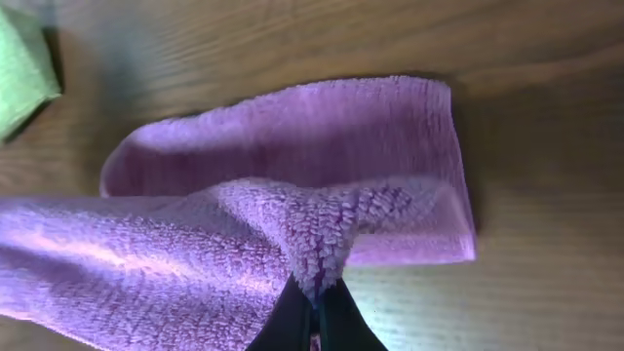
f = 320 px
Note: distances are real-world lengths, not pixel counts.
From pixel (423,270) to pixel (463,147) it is 6.9 cm.
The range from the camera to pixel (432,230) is 15.5 cm.
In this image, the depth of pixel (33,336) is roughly 34.7 cm.
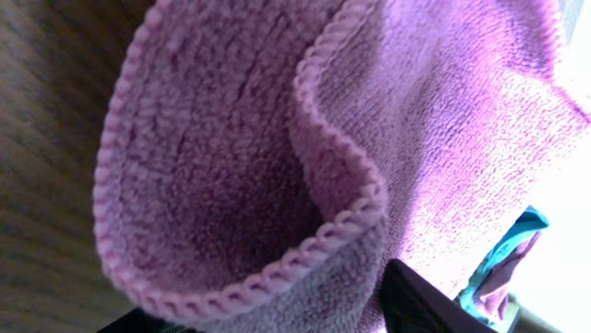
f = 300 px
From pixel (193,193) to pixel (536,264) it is 112.4 cm.
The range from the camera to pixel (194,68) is 6.3 cm.
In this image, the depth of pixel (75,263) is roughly 6.7 cm.
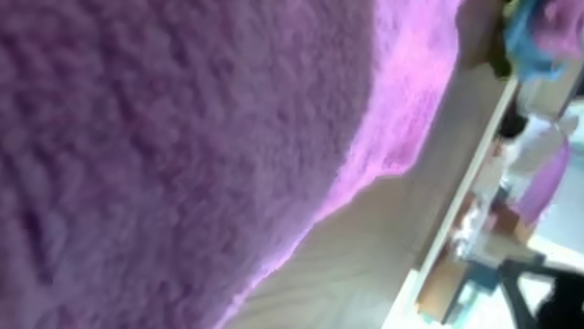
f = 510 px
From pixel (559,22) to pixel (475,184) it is 77.9 cm.
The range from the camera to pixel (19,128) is 7.3 cm.
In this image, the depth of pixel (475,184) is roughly 118.7 cm.
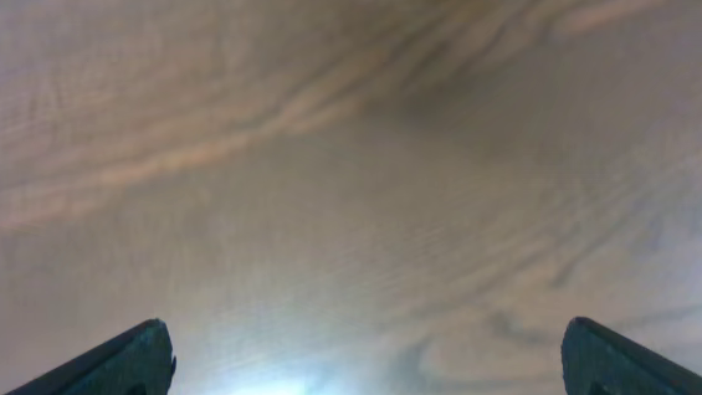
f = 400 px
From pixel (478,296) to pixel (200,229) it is 21.6 cm.
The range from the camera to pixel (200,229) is 31.4 cm.
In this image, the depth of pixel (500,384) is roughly 28.1 cm.
